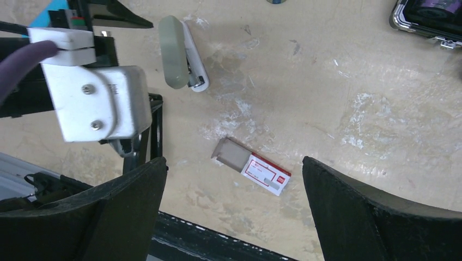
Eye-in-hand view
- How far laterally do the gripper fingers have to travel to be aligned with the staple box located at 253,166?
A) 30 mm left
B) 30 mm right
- B
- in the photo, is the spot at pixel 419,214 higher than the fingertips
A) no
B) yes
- A
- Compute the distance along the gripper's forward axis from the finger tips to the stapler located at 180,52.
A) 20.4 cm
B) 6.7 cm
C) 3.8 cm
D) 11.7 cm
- A
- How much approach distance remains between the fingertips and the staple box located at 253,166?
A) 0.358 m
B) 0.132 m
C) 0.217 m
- B
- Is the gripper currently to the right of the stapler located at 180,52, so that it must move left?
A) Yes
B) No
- A
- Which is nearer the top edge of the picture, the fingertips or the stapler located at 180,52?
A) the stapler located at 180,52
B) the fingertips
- A
